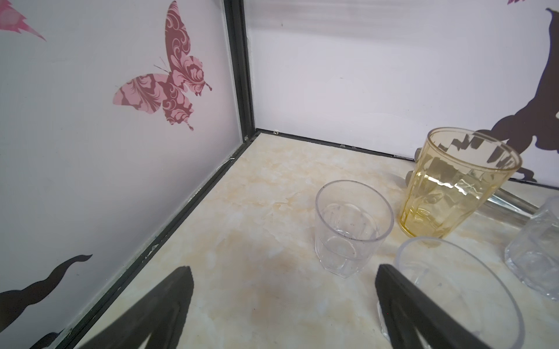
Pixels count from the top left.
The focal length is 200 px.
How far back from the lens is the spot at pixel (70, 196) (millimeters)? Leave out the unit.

228

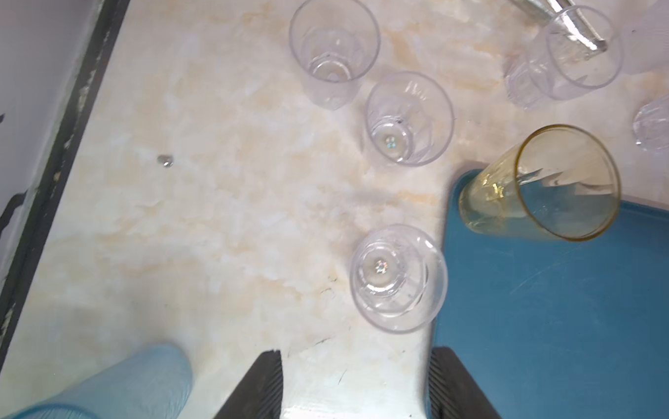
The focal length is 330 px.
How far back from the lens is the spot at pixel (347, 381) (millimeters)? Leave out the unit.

354

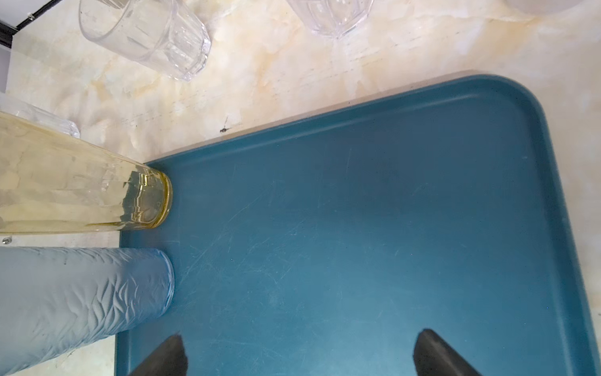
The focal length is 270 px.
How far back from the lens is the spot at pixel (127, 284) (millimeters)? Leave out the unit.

230

